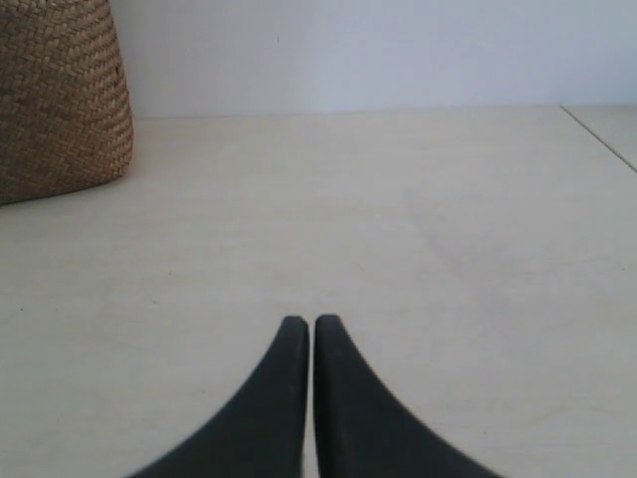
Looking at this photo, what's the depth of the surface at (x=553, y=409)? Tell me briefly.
It's roughly 11.7 in from the lens.
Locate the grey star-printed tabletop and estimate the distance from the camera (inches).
This photo doesn't show any grey star-printed tabletop.
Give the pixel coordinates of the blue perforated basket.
I can't spot any blue perforated basket.
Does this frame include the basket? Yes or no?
yes
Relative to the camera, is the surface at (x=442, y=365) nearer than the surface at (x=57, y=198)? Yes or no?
yes
